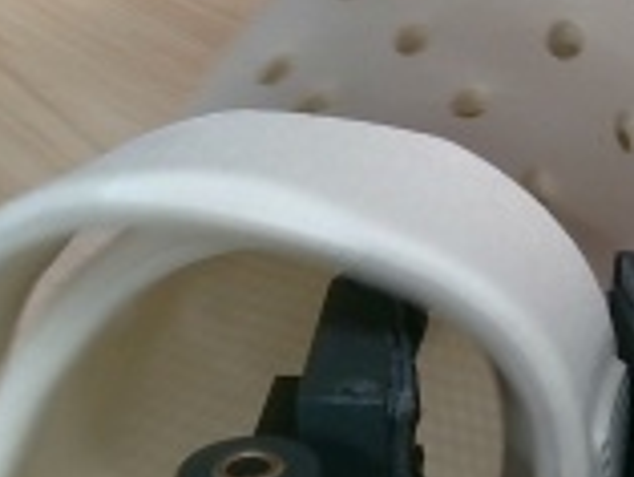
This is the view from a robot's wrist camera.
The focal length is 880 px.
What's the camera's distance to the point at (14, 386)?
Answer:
The distance from the camera to the point at (14, 386) is 4.3 in.
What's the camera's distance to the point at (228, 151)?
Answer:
The distance from the camera to the point at (228, 151) is 3.7 in.
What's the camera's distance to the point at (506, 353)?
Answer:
The distance from the camera to the point at (506, 353) is 3.2 in.
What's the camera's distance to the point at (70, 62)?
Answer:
The distance from the camera to the point at (70, 62) is 10.5 in.
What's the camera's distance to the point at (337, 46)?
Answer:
The distance from the camera to the point at (337, 46) is 6.6 in.
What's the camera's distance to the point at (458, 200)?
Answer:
The distance from the camera to the point at (458, 200) is 3.6 in.
